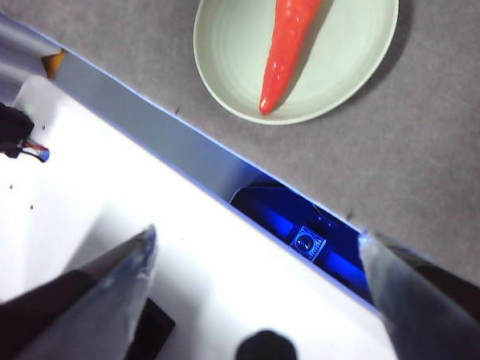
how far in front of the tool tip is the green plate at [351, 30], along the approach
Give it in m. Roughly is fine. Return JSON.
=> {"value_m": 0.25}
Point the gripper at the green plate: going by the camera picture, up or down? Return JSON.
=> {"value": "up"}
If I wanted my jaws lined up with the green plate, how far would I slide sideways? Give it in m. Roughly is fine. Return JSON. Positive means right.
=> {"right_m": 0.09}
